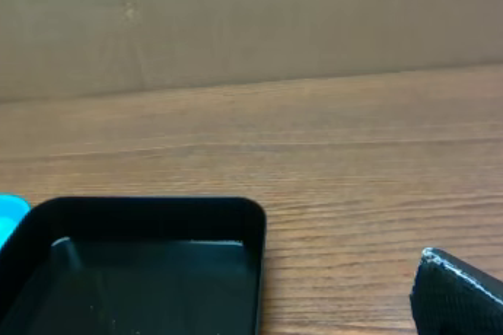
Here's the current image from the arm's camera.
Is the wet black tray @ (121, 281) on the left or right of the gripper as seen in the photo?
left

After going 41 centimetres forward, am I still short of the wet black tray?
no

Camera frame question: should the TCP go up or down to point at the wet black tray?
down

